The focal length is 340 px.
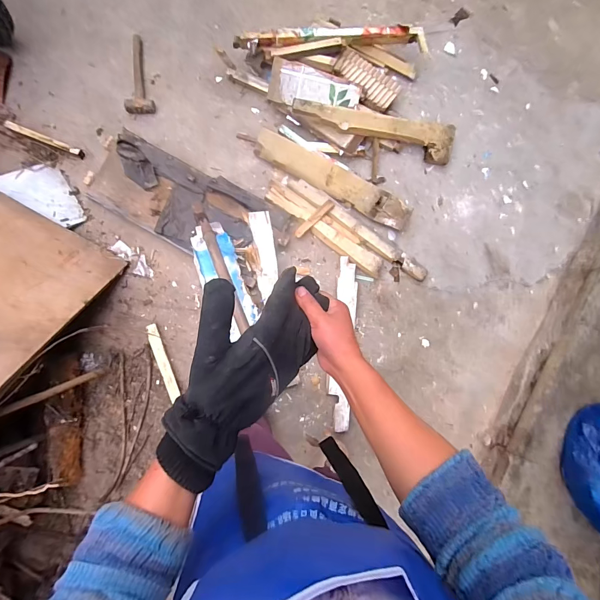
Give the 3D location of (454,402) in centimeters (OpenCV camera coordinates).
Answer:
(59.3, 39.4, 130.7)

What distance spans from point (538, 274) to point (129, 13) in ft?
6.277

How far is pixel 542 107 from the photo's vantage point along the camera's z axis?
1526mm

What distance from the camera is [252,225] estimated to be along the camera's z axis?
1226 mm

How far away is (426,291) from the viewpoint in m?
1.345

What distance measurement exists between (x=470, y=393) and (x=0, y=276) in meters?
1.635

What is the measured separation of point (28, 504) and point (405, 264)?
1513 mm

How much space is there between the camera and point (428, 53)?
4.573 feet

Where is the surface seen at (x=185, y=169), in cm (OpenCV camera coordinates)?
(-41.9, -47.4, 123.9)

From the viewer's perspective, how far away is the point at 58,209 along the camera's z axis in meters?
1.222

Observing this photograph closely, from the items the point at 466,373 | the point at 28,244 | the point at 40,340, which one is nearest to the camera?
the point at 40,340

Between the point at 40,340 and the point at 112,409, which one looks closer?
the point at 40,340

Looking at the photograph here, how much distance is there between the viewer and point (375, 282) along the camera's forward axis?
132.2 centimetres

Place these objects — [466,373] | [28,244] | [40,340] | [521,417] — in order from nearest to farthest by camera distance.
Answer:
1. [40,340]
2. [28,244]
3. [521,417]
4. [466,373]

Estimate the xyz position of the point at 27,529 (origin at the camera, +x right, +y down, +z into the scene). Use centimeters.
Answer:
(-87.6, 73.7, 109.2)

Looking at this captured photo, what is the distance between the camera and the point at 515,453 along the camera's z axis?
1142 millimetres

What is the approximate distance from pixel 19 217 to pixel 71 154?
299 millimetres

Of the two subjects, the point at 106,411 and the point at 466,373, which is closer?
the point at 106,411

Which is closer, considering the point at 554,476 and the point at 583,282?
the point at 554,476

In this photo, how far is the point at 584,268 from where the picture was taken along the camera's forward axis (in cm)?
133.7

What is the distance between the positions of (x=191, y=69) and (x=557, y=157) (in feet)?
5.232

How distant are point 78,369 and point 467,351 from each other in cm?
144.2

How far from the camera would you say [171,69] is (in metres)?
1.300
